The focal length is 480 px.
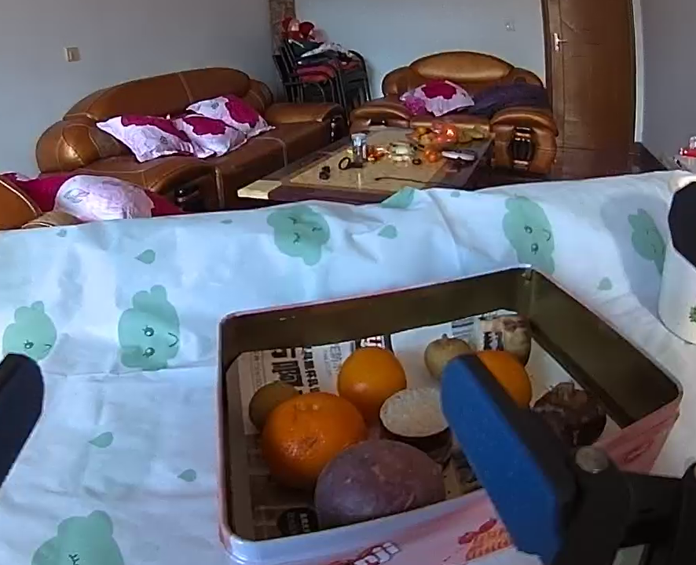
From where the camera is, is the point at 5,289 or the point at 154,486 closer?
the point at 154,486

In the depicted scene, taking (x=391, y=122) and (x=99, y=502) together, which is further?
(x=391, y=122)

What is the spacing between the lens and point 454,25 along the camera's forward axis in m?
3.81

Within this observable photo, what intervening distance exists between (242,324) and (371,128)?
3265 mm

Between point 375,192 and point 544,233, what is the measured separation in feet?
4.28

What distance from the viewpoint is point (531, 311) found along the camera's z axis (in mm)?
311

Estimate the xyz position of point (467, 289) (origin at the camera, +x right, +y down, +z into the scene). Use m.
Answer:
(0.075, 0.005, 0.297)

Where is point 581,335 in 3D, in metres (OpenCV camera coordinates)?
(0.139, 0.034, 0.260)

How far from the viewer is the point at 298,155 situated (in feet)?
9.86

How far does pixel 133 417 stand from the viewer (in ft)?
0.81

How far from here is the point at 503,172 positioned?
10.416 ft

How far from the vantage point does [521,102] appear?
328.3 cm

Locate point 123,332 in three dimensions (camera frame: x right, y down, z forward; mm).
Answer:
(-150, 37, 301)

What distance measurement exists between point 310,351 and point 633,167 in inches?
165.67

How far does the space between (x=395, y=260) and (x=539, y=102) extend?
3.54 metres

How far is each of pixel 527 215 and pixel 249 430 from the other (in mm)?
262

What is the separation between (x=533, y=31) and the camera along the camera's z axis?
364.0cm

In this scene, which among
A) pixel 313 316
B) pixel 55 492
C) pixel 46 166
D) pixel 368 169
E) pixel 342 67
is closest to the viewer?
pixel 55 492

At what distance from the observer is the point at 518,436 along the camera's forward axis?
0.272ft

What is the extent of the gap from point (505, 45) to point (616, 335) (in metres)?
4.30

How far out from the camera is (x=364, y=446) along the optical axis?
170mm

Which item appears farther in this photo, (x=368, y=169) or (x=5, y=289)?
(x=368, y=169)

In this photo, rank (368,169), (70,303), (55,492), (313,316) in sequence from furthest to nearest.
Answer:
1. (368,169)
2. (70,303)
3. (313,316)
4. (55,492)
